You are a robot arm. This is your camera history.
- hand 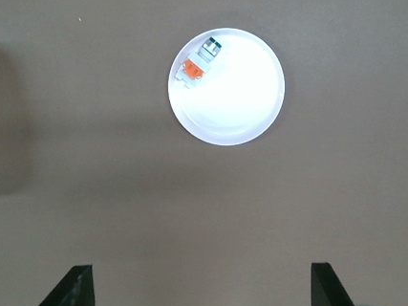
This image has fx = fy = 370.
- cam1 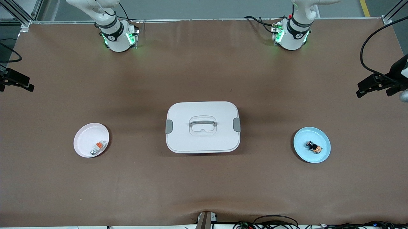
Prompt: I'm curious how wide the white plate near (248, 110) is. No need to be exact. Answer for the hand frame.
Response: 18 centimeters

